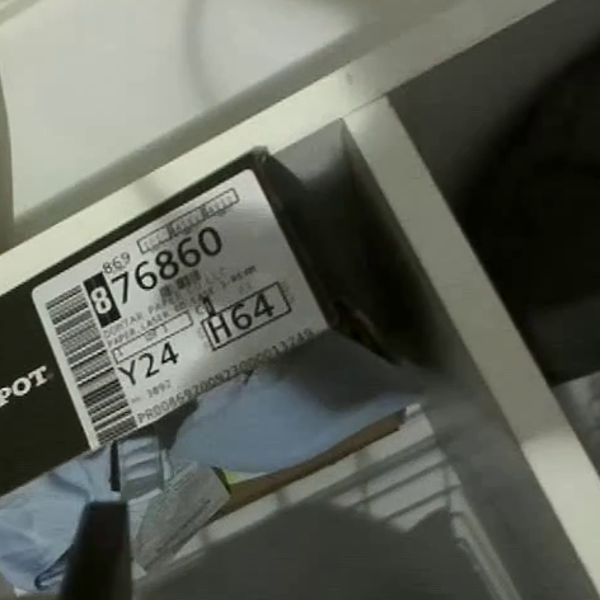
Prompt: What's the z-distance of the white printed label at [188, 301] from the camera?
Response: It's roughly 357 mm from the lens.

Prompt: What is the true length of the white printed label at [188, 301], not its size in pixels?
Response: 101 mm.

